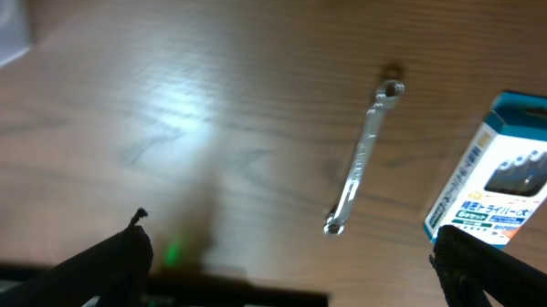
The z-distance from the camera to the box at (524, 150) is 22.3 cm.
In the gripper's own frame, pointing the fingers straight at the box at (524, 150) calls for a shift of 17.8 cm right and 2.8 cm down.
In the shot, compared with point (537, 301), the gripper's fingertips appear higher.
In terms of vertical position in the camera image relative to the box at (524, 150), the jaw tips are further down.
